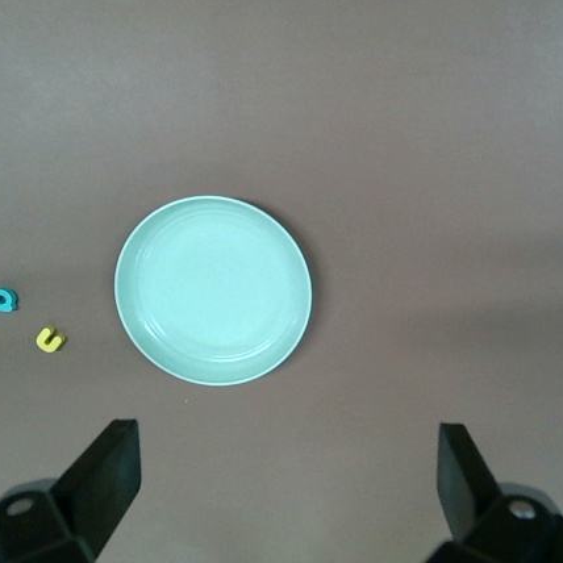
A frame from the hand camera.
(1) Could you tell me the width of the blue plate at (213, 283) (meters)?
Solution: 0.198 m
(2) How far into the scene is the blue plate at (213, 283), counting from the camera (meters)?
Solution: 0.529 m
